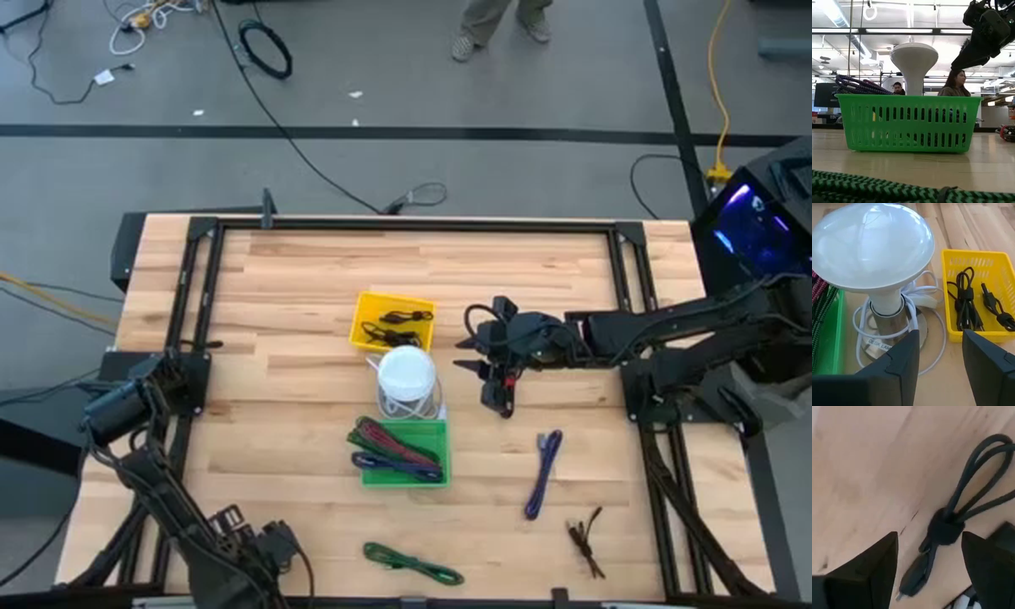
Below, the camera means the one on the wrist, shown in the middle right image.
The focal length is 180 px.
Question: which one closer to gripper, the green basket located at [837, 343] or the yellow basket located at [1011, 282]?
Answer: The green basket

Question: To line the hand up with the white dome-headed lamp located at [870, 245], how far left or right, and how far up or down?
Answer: Left by 47 millimetres, then up by 51 millimetres

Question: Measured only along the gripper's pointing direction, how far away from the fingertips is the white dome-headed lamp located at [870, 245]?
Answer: 32 millimetres

